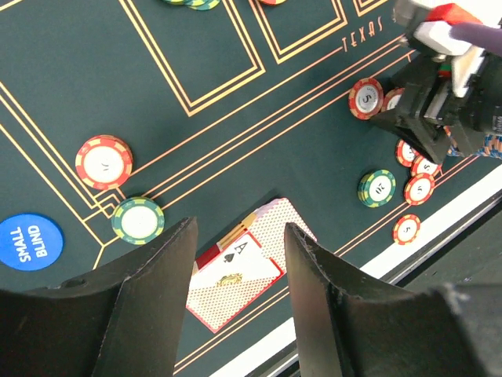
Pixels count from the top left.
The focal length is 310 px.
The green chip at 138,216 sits 5 in from the gripper's fingertips.
